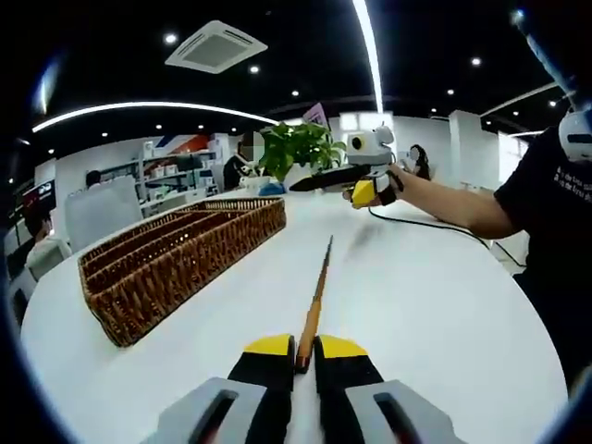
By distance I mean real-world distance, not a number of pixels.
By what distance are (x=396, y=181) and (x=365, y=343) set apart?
0.311 meters

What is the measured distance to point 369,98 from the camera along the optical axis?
2.808m

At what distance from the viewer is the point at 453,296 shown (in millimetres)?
162

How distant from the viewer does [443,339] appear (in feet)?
0.363

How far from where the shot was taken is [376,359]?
0.115 metres

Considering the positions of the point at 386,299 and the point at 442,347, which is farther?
the point at 386,299

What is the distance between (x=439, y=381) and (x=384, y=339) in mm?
62

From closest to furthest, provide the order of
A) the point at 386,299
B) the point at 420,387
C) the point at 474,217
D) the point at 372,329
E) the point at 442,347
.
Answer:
the point at 420,387 < the point at 442,347 < the point at 372,329 < the point at 386,299 < the point at 474,217

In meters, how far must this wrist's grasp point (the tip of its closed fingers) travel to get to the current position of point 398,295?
0.125

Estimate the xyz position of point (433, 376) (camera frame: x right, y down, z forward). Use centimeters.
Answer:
(8.3, 8.9, 8.3)

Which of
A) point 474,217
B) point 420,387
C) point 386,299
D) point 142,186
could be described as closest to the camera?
point 420,387

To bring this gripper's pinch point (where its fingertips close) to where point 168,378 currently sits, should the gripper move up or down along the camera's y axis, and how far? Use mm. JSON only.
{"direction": "down", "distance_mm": 57}

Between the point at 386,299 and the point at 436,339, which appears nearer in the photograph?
the point at 436,339

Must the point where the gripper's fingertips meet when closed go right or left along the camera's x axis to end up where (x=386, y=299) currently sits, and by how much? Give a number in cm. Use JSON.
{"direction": "right", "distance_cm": 8.8}

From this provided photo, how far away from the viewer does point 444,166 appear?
338.7 centimetres

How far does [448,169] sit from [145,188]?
6484mm

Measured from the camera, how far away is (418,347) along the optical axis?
0.374 ft

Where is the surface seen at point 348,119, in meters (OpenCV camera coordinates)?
(0.925, -2.612, 3.657)

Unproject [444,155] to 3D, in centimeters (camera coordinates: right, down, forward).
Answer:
(314.0, -188.0, 332.5)

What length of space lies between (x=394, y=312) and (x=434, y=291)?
0.203 ft

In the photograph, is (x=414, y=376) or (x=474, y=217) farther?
(x=474, y=217)

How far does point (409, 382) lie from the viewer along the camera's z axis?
8.6 cm

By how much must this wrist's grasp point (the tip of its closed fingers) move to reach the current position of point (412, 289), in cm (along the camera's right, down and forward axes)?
(12.5, 0.9, 7.3)

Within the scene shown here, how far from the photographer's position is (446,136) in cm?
314.1

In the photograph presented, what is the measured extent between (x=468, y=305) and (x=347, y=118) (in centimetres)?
449.3

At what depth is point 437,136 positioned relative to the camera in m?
3.260
